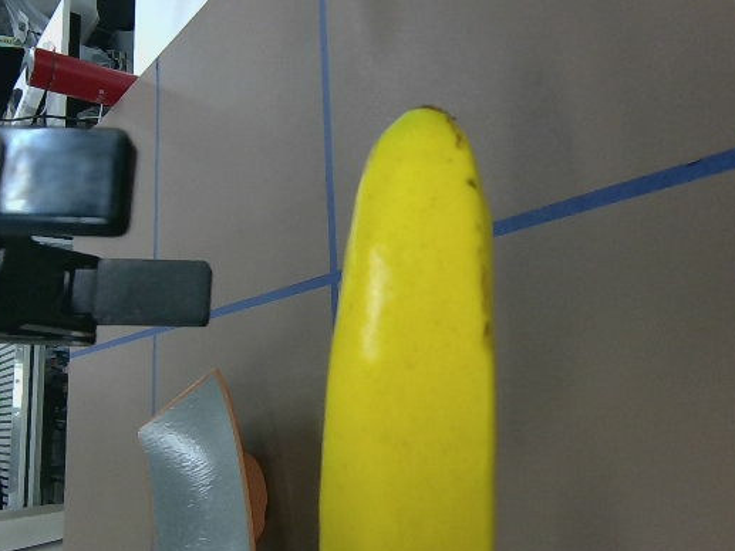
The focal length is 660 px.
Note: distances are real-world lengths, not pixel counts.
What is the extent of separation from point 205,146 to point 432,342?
2.378 ft

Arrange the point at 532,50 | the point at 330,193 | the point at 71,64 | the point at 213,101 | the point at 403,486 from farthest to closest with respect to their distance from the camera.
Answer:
the point at 71,64 > the point at 213,101 > the point at 330,193 > the point at 532,50 > the point at 403,486

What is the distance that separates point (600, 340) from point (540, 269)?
0.191 ft

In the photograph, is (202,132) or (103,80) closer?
(202,132)

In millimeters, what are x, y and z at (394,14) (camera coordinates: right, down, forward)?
(22, -211, 533)

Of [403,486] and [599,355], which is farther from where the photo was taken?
[599,355]

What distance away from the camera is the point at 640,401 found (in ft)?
1.143

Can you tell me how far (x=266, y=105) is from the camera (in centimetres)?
68.2

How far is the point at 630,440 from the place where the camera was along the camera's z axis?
350mm

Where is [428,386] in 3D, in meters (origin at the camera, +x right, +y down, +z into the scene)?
(0.011, 0.020, 0.116)

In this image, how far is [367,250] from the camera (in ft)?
0.417

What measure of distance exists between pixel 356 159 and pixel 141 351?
502 mm

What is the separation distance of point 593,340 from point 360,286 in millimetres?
280

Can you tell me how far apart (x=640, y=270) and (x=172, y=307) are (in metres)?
0.247

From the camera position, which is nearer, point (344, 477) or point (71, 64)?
point (344, 477)

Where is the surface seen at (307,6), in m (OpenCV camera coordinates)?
(-0.058, -0.261, 0.636)

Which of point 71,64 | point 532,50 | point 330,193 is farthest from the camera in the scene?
point 71,64

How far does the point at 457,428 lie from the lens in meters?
0.115

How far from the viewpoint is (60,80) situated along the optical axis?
107.4cm

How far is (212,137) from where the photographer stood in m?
0.776

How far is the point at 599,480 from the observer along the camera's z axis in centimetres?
36.2

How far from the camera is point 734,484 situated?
310 mm

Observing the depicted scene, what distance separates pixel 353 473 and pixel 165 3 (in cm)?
125.9
